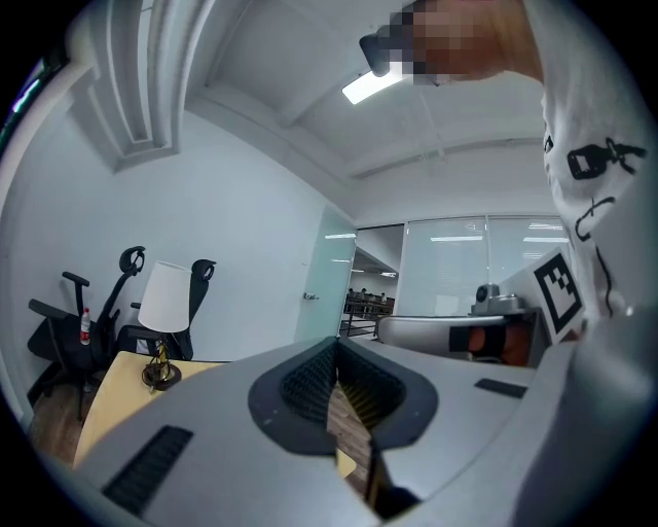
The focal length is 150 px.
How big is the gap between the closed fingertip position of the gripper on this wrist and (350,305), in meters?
3.519

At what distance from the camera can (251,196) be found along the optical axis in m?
1.451

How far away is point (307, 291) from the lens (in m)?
2.014

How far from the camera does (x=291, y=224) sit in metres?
1.816

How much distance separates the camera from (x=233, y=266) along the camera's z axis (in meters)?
1.371

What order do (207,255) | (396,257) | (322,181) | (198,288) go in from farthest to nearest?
(396,257) → (322,181) → (207,255) → (198,288)

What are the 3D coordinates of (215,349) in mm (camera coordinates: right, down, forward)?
(-1167, 858, 1215)

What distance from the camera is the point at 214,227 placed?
4.013ft

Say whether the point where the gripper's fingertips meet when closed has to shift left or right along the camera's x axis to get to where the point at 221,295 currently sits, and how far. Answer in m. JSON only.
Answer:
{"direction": "left", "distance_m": 1.072}

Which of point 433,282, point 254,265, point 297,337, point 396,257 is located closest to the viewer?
point 254,265

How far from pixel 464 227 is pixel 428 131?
1402 millimetres

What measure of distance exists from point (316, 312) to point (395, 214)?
188.6 cm

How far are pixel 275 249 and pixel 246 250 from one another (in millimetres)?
323

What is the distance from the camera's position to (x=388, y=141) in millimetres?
1965

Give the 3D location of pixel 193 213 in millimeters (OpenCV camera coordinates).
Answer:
(-1235, -444, 1077)

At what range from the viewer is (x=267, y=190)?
1.577 meters

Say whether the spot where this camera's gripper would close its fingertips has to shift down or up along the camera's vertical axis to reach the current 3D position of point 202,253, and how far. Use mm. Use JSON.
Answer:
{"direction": "up", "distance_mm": 141}

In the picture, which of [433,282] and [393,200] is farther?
[393,200]

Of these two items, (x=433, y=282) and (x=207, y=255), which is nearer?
(x=207, y=255)

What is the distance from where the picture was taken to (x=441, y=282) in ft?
5.330

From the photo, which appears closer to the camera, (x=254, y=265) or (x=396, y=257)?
(x=254, y=265)

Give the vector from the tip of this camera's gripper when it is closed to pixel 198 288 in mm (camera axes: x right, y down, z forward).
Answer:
(-953, 126, 784)

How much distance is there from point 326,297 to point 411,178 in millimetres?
2328

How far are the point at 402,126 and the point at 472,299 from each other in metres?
2.398

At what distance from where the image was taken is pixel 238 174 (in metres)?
1.327

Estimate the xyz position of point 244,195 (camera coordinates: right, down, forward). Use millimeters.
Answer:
(-910, -704, 1399)

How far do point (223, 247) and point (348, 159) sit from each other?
8.034 ft
